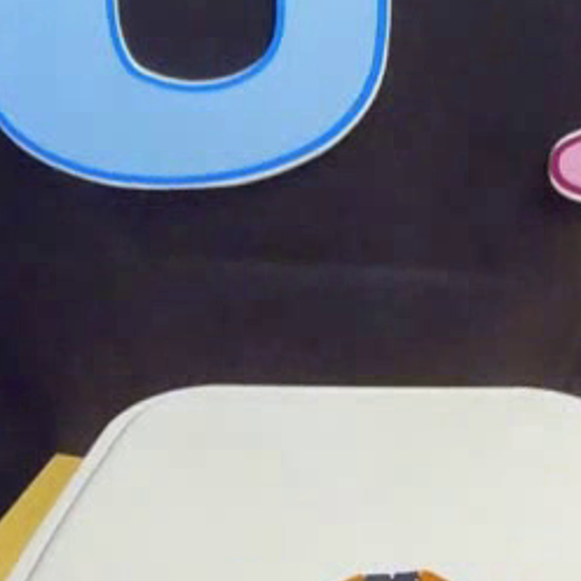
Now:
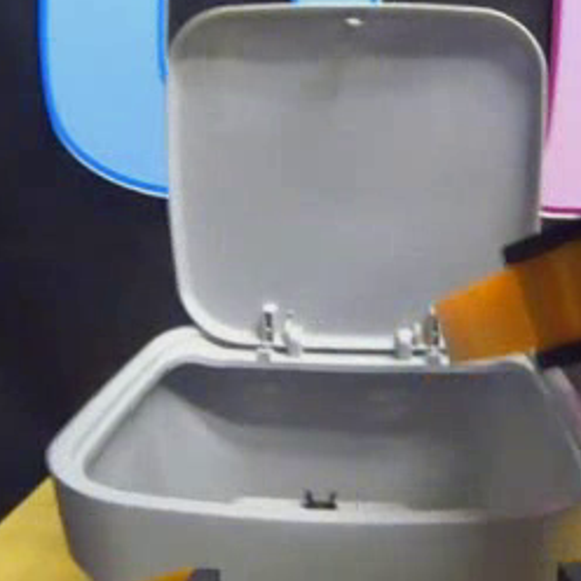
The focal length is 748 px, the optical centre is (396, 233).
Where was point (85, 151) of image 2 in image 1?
[15, 123]
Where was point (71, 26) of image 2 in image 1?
out of view
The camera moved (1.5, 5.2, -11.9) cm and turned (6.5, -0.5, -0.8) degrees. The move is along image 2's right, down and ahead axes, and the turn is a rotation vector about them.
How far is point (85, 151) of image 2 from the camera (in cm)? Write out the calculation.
Same point in image 1: (15, 123)
Lens distortion: too large to triangulate
Depth by eye ≈ 59.5 cm
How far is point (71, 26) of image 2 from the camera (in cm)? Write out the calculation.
Same point in image 1: out of view, so can't triangulate
Depth by eye ≈ 55.7 cm
